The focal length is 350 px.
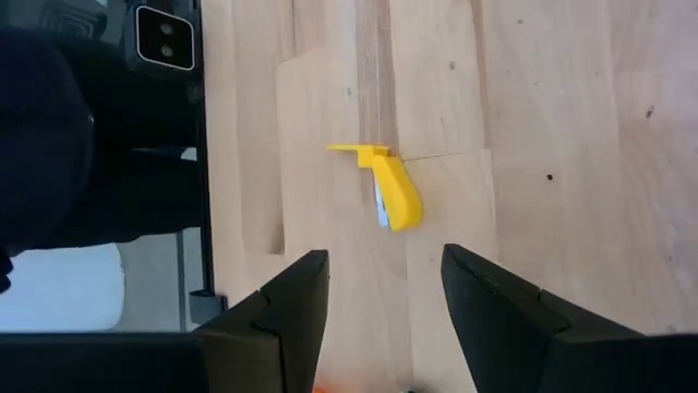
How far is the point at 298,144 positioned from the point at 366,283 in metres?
0.10

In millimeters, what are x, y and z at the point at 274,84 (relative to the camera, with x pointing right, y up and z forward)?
(-53, 81, 249)

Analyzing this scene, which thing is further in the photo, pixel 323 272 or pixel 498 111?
pixel 498 111

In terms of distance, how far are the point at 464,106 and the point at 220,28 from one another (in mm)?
222

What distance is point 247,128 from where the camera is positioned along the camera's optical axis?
0.27 m

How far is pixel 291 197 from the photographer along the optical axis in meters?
0.24

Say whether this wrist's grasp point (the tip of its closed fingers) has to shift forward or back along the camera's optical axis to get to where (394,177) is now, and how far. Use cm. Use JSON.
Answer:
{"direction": "forward", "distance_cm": 6.6}

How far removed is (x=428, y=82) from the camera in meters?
0.18

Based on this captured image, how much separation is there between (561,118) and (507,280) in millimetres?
96

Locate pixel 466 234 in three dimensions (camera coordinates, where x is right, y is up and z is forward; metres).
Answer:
(0.055, -0.016, 0.168)

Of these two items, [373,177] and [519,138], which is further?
[373,177]

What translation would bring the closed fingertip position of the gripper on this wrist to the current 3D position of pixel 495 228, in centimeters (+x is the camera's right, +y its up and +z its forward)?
(5.5, 0.5, 5.0)

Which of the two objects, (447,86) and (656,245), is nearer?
(656,245)

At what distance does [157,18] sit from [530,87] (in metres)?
0.28

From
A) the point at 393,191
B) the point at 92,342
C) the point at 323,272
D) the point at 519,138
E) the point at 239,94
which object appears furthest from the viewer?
the point at 239,94

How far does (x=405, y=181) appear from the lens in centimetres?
17.9

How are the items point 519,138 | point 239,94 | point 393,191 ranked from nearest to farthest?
point 519,138 → point 393,191 → point 239,94

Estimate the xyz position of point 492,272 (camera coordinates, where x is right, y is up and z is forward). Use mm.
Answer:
(34, -17, 84)

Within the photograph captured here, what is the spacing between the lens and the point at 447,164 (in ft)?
0.57

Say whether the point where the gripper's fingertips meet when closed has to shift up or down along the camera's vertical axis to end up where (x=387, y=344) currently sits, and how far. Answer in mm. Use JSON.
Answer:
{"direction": "down", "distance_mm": 61}

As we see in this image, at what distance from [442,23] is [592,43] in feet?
0.22

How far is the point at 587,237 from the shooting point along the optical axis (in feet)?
0.45

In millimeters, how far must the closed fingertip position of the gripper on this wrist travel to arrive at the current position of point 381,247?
88

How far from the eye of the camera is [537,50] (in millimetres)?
149

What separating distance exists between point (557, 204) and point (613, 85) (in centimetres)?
4.9

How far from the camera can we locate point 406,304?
0.616 ft

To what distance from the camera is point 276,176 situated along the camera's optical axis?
249 mm
